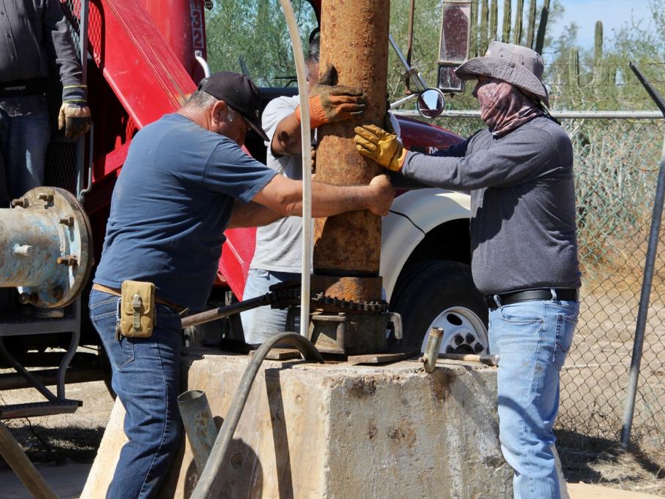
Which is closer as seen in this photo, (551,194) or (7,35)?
(551,194)

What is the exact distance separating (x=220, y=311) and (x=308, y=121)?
0.84 m

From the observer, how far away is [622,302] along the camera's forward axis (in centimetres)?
1235

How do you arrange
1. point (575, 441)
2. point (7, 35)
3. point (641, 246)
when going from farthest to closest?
point (641, 246)
point (575, 441)
point (7, 35)

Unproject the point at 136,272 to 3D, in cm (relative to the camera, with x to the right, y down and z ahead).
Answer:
(-69, 8, 338)

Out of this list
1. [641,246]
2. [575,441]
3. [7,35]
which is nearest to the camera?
[7,35]

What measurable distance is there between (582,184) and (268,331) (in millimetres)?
7833

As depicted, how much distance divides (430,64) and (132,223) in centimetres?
1369

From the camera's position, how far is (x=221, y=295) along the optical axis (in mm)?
5763

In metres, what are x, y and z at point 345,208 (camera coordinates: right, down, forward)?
(0.05, -0.15, 3.45)

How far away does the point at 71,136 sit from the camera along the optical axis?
193 inches

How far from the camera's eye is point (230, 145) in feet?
11.1

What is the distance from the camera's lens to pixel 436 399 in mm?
3380

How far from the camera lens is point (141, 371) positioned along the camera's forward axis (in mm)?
3341

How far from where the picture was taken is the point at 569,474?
5891 mm

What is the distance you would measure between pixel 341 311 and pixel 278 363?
0.32 meters

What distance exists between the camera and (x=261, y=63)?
26.8 ft

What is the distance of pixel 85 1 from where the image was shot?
4.99 m

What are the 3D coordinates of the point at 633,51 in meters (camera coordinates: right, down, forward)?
(6.28, -4.13, 20.11)

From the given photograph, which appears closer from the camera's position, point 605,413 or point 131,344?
point 131,344

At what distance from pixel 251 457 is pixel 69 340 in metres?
2.45

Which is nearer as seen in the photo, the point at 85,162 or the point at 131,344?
the point at 131,344

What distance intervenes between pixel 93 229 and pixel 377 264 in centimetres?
233
